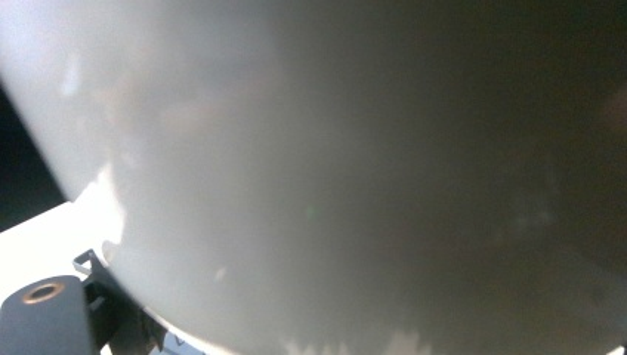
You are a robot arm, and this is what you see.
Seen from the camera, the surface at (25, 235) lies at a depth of 0.45 m.
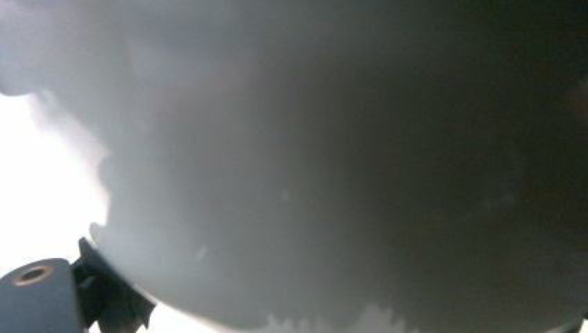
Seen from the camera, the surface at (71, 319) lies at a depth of 0.06 m.
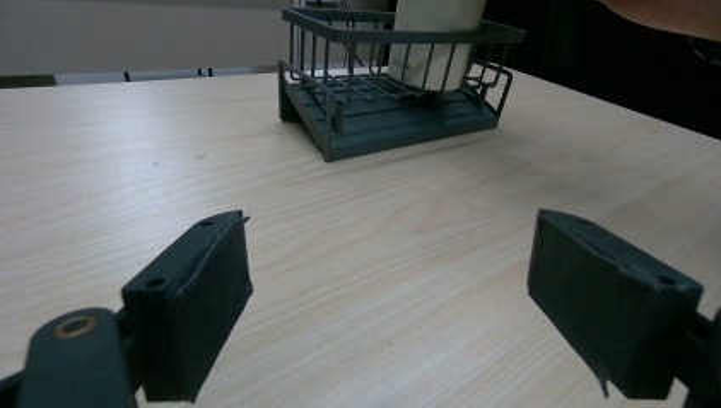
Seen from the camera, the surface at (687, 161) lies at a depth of 0.43 m.
